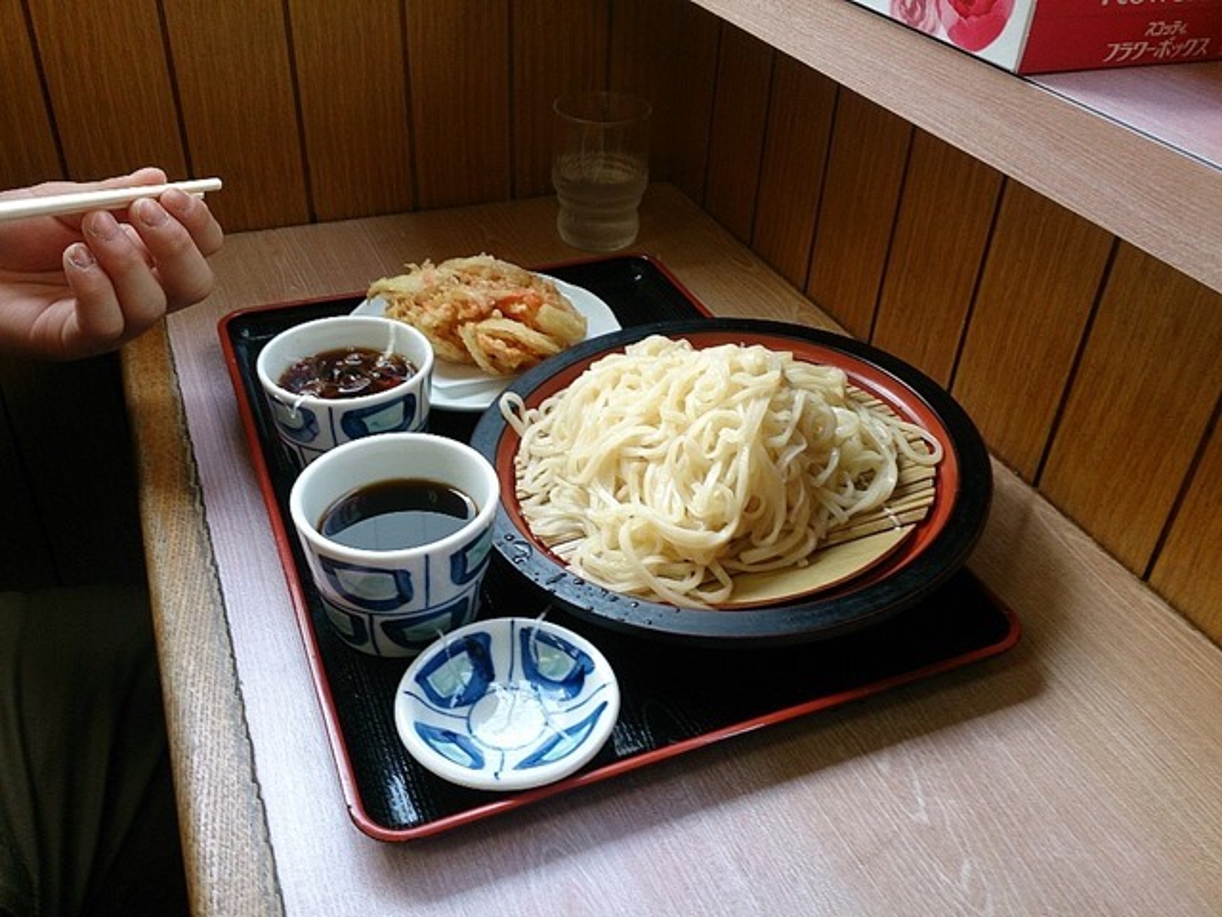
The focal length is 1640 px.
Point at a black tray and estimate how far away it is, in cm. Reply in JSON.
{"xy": [638, 663], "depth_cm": 77.9}
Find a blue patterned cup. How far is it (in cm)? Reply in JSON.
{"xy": [380, 562], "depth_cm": 72.1}
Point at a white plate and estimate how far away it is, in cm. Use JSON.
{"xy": [478, 381], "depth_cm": 95.0}
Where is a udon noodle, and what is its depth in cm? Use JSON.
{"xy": [699, 467], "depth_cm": 82.2}
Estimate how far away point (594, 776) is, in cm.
71.5
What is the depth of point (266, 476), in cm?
87.5
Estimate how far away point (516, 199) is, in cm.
122.4
